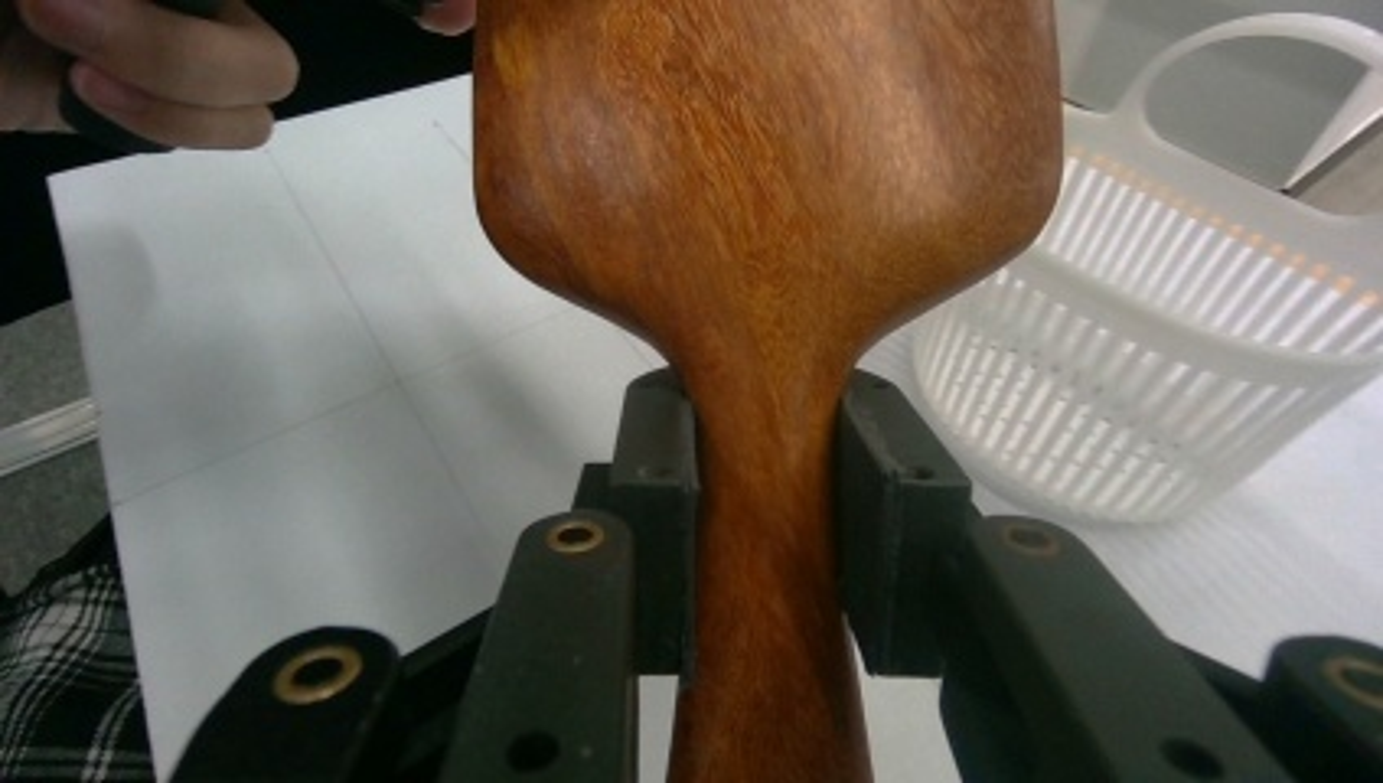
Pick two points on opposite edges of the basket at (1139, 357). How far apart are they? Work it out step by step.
True size: about 15.8 cm
Edges: (1148, 63), (1148, 520)
Size in pixels = 520 - 63 = 457 px
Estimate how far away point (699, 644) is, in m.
0.080
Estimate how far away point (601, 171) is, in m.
0.080
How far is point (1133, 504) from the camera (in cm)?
23.9
